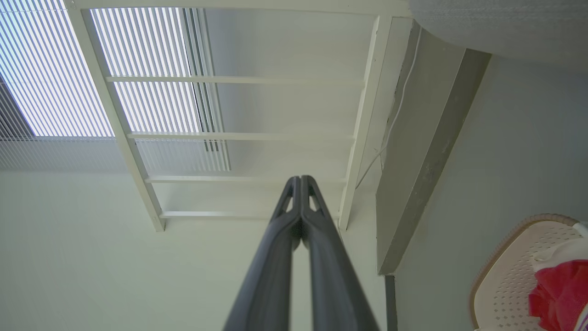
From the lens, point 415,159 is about 71.1 cm away.
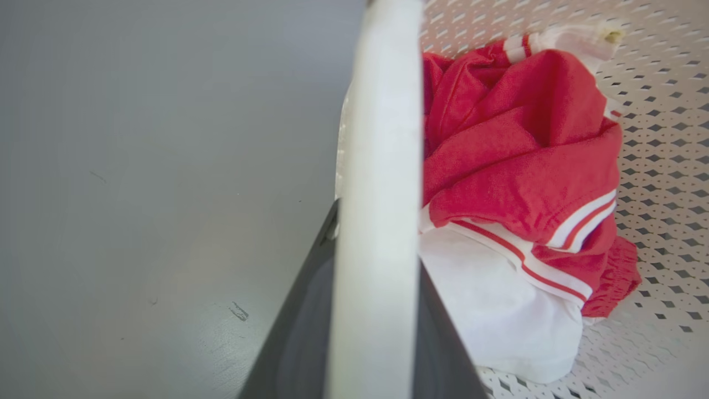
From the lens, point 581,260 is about 15.0 cm away.
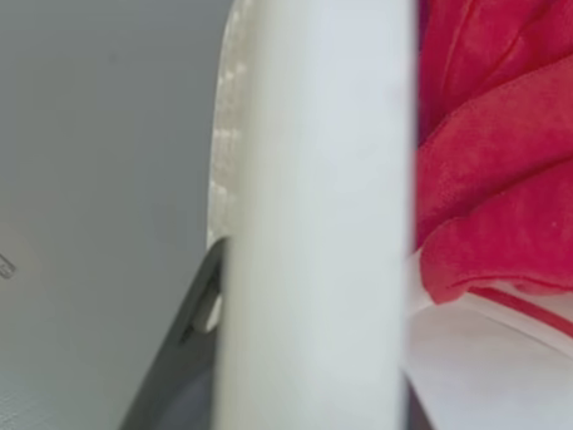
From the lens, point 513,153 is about 15.1 cm away.
